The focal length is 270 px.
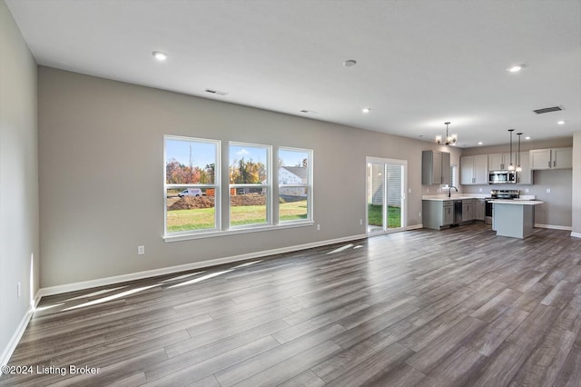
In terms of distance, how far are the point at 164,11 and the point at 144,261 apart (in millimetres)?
3215

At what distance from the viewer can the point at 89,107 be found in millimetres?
3559

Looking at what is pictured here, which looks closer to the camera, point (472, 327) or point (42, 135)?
point (472, 327)

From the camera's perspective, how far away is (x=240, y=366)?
6.68ft

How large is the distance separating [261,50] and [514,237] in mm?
7611

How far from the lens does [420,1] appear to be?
2.11 metres

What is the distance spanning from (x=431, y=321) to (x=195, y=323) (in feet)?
7.65

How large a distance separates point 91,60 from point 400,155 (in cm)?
731

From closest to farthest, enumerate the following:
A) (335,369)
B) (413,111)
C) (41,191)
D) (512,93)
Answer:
(335,369) < (41,191) < (512,93) < (413,111)

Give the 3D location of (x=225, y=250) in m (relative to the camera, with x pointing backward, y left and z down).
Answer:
(-4.71, 1.12, 0.98)

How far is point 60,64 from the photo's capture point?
3264 millimetres

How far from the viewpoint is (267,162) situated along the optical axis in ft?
17.5

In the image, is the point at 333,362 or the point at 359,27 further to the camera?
the point at 359,27

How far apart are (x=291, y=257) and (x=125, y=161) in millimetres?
3124

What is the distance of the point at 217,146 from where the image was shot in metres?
4.68

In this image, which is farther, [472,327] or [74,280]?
[74,280]

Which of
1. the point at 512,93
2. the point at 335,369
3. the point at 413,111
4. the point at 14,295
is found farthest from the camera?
the point at 413,111

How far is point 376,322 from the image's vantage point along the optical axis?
106 inches

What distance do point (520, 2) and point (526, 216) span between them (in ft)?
21.5

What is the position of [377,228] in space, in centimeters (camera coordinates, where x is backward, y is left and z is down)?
(-758, -241, 97)

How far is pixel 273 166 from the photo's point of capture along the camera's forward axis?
5324mm

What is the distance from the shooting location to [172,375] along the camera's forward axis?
1.94m

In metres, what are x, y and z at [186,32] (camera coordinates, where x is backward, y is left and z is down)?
(-2.56, 0.98, -1.52)
